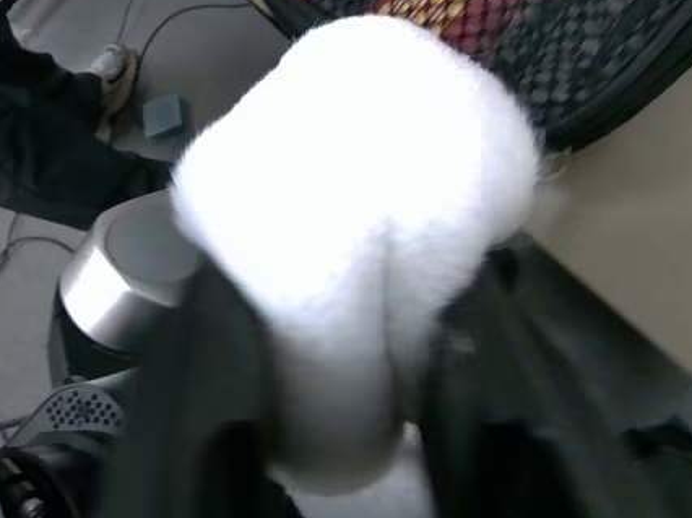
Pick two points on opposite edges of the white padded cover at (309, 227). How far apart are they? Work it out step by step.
Physical size ≈ 3.4 cm
Endpoints: (181, 156), (448, 304)
Size in the image = √((448 - 181)² + (304 - 156)²) = 305 px
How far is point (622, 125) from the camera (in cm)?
14.8
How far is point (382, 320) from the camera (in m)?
0.065
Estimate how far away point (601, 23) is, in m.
0.148
